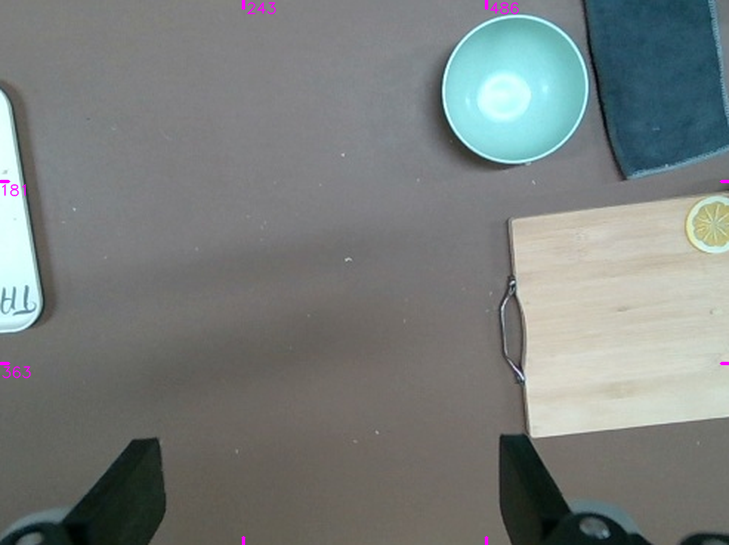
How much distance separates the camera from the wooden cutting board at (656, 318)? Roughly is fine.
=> 59 centimeters
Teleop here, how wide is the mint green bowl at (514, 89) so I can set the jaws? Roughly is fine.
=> 13 centimeters
